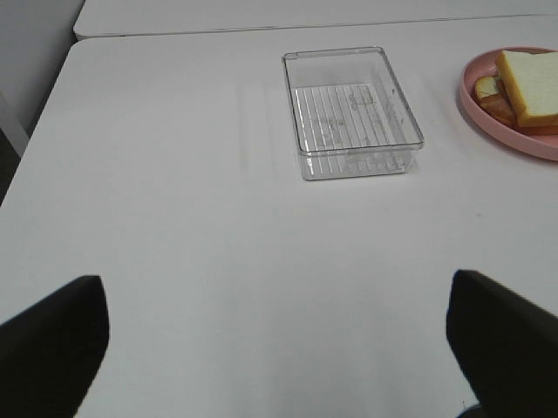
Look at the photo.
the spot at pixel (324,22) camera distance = 70.6 centimetres
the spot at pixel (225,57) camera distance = 64.5 centimetres
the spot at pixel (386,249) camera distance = 41.6 centimetres
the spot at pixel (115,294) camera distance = 39.1 centimetres
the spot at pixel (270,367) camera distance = 34.5 centimetres
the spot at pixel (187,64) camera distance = 63.4 centimetres
